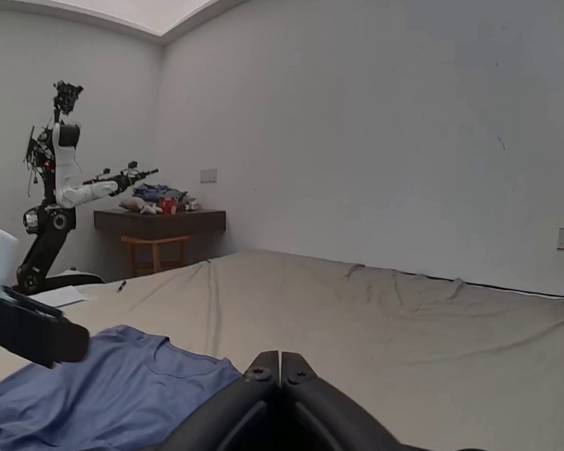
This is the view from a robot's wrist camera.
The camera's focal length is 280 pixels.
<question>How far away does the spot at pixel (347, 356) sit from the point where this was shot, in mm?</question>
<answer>Roughly 586 mm.</answer>
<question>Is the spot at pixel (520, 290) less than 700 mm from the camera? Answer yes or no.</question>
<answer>no</answer>
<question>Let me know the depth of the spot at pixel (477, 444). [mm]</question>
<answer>It's about 276 mm away.</answer>
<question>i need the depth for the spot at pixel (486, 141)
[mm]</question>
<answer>Approximately 1015 mm.</answer>
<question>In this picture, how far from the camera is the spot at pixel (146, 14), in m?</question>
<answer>1.948 m from the camera.</answer>
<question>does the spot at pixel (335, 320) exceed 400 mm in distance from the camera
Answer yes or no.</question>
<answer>yes</answer>
